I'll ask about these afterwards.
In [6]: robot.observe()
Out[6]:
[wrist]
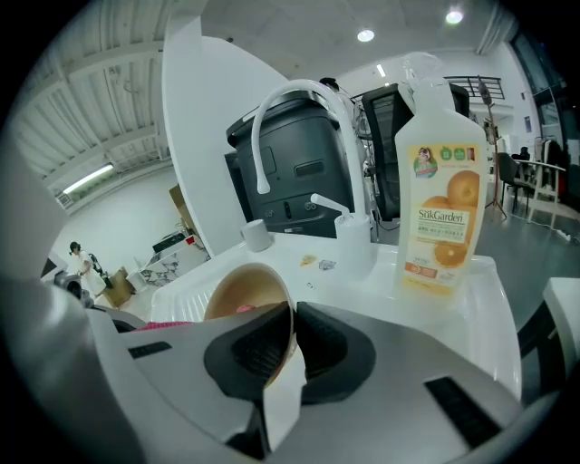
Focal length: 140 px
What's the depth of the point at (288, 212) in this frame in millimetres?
678
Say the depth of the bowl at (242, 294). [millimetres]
143
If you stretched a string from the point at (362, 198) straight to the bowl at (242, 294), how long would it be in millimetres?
204
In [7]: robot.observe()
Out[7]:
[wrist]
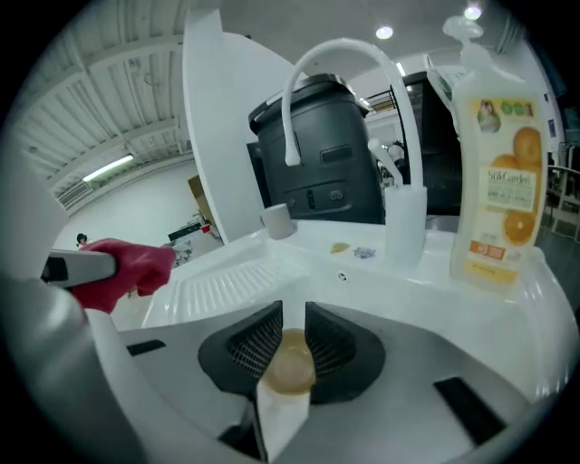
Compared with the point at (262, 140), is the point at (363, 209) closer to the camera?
Yep
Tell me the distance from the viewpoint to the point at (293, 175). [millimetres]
610
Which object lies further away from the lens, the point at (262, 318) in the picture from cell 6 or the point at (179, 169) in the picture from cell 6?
point at (179, 169) in the picture from cell 6
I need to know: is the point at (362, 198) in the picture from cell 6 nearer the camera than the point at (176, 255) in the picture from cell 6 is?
Yep
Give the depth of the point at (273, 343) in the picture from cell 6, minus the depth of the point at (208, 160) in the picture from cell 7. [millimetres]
-442
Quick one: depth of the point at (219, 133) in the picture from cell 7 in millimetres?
526
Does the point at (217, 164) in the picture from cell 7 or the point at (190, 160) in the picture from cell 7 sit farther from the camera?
point at (190, 160) in the picture from cell 7
